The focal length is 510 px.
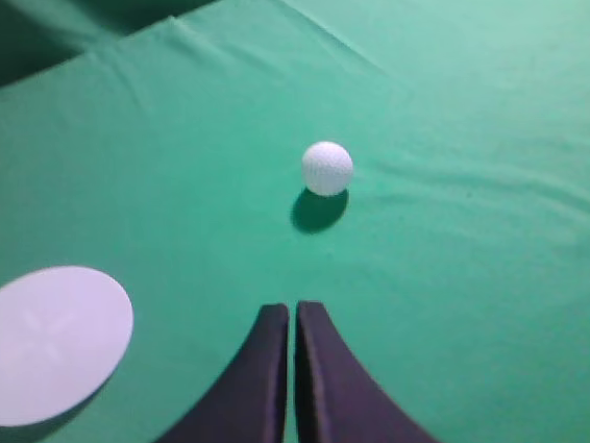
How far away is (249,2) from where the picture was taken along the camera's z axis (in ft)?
2.16

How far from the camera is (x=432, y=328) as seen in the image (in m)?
0.31

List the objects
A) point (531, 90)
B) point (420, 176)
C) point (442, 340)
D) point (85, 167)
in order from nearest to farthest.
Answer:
point (442, 340)
point (420, 176)
point (531, 90)
point (85, 167)

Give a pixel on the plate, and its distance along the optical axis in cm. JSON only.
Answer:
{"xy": [41, 342], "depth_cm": 34.1}

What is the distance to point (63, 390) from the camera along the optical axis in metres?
0.32

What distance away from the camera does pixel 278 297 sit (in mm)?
342

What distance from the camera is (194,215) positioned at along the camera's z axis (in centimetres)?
41.0

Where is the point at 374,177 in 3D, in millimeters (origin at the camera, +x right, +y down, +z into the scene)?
(63, -35, 404)

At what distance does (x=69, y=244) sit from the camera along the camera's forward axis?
411 millimetres

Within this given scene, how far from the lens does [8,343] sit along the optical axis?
1.121 ft

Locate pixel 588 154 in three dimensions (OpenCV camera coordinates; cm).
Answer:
(21.4, -4.9, 38.1)

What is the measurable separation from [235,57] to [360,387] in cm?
53.6

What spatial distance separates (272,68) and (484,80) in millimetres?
212

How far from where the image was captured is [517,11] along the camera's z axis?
530 millimetres

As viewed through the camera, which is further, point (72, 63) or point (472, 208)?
point (72, 63)

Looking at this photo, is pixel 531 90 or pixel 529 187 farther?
pixel 531 90

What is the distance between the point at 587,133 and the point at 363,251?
0.654 feet

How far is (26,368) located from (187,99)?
0.996 feet

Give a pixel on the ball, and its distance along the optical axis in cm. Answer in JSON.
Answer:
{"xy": [326, 167], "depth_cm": 37.0}
